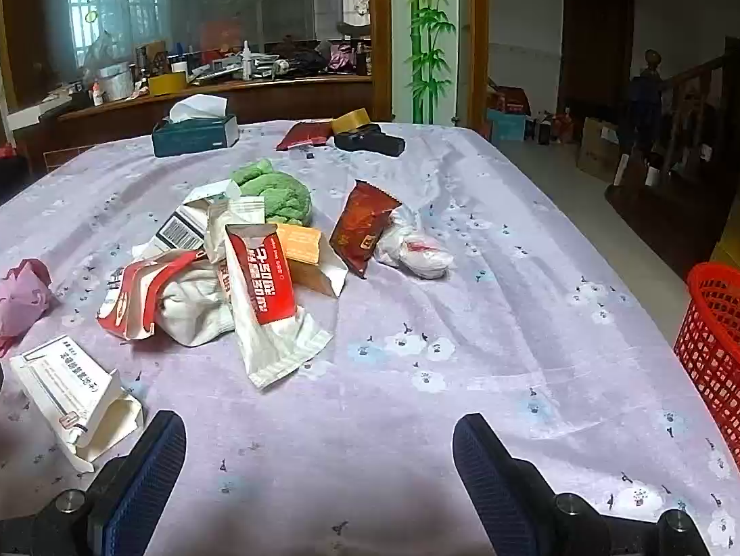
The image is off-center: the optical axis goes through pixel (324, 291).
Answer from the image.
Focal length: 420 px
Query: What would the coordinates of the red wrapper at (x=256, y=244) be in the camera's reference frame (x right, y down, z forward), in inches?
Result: -1.5, -1.5, 9.9
